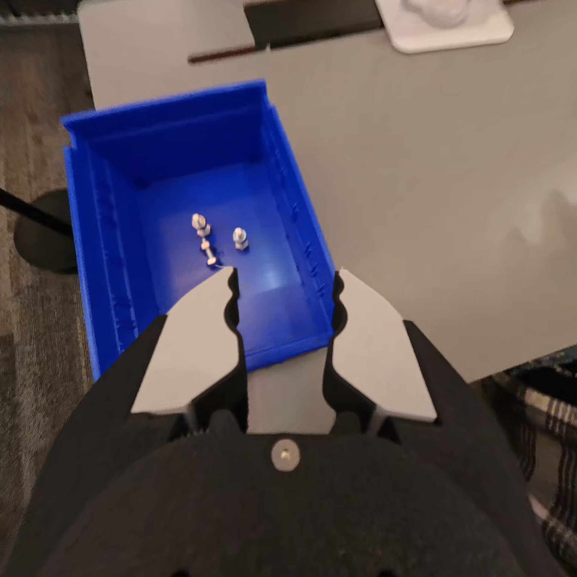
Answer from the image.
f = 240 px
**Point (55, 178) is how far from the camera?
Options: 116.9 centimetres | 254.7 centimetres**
116.9 centimetres

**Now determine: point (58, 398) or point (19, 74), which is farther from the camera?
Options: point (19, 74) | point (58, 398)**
point (19, 74)

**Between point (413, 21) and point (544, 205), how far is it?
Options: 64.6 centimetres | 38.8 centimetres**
38.8 centimetres

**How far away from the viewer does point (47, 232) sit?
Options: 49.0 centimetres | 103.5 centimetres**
103.5 centimetres

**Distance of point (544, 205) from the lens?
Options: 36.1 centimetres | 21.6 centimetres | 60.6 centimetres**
36.1 centimetres

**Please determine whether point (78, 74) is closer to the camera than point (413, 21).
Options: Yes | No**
No

